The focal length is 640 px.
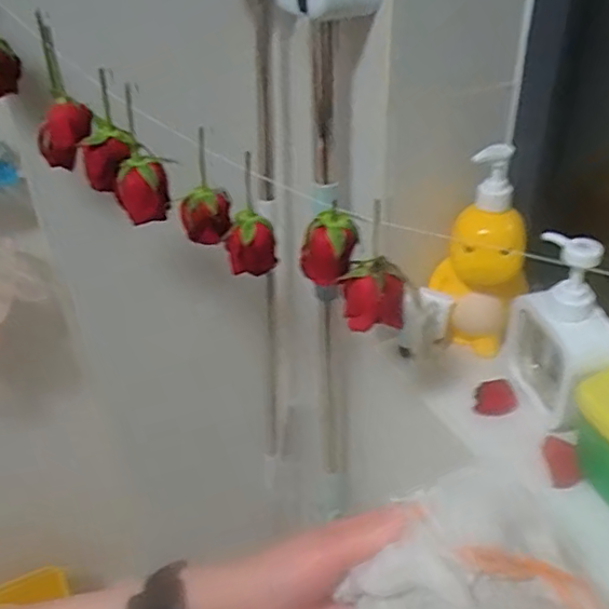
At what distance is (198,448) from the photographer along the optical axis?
110.1 cm

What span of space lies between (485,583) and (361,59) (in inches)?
17.48

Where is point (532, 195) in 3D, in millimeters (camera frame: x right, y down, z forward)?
(236, -112, 660)

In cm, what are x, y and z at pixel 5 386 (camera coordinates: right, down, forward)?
(-47.4, 12.9, 101.6)

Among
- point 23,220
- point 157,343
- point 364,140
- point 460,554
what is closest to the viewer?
point 460,554

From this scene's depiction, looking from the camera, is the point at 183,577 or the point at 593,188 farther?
the point at 593,188

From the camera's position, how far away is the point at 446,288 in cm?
67.3

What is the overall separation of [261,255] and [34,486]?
0.799 metres

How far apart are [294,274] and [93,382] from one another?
0.408 m

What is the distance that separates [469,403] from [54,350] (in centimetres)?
66.4

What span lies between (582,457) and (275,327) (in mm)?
510

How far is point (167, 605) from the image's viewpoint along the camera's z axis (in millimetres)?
368

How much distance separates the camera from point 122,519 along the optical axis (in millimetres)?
1118

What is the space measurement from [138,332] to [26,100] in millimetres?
453

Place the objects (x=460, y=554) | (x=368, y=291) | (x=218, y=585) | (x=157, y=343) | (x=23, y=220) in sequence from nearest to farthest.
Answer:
(x=460, y=554), (x=218, y=585), (x=368, y=291), (x=23, y=220), (x=157, y=343)

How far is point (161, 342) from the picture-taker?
1.014 metres

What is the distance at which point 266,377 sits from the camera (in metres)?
1.025

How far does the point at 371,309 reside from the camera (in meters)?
0.473

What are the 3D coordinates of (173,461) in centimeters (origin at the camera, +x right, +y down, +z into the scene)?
(-22.7, 27.2, 110.9)

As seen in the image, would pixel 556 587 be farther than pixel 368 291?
No

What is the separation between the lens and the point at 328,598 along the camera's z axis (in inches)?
14.49

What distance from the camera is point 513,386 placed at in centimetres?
62.8

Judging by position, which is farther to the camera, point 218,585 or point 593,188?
point 593,188
